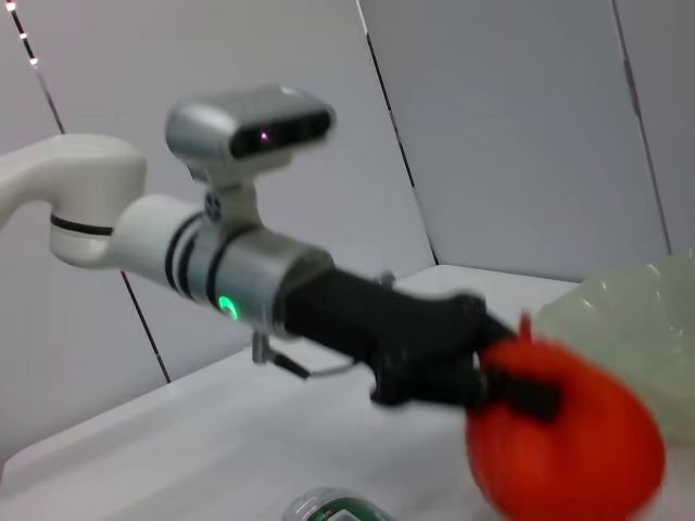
depth to the plate at x=635, y=309 - 0.507 metres
front-most of the spot at pixel x=194, y=229, the spot at pixel x=457, y=257 - the spot at pixel x=194, y=229
the spot at pixel x=588, y=283 observed depth - 0.514 metres
the spot at pixel x=155, y=376 observed depth - 0.816 metres
estimated depth of the spot at pixel x=619, y=132 - 0.573 metres
depth gap the spot at pixel x=353, y=129 vs the spot at pixel x=395, y=415 - 0.342 metres
the plate at x=635, y=309–the spot at pixel x=457, y=257 distance - 0.396 metres
